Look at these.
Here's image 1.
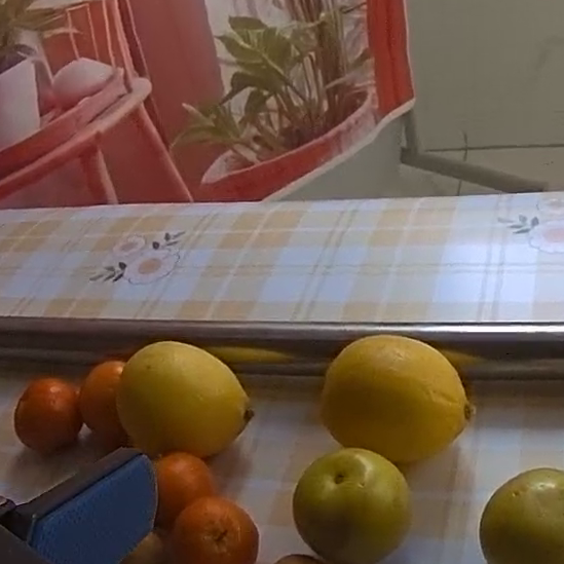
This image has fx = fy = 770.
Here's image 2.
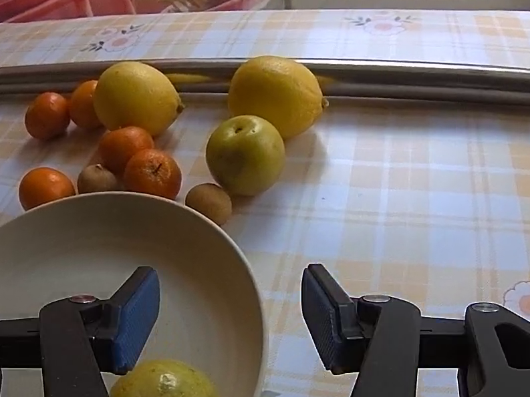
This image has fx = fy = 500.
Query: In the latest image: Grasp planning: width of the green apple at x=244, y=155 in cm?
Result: Maybe 5 cm.
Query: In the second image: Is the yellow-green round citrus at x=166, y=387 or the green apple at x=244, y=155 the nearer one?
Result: The yellow-green round citrus, I think.
